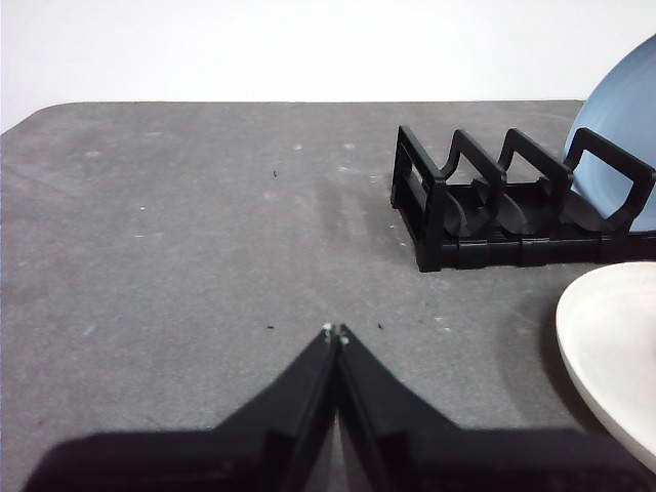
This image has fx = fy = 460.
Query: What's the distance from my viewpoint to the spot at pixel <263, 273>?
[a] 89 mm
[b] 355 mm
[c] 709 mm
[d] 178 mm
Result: [b] 355 mm
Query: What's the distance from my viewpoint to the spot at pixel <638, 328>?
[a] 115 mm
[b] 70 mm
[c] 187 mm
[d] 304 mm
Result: [d] 304 mm
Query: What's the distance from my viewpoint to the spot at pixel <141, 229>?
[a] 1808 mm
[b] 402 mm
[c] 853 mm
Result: [b] 402 mm
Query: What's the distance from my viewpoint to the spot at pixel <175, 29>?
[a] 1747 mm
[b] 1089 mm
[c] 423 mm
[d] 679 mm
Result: [d] 679 mm
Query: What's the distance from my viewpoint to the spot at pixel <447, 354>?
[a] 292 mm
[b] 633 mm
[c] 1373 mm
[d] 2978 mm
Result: [a] 292 mm
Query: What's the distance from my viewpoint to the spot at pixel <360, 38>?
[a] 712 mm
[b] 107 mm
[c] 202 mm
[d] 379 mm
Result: [a] 712 mm
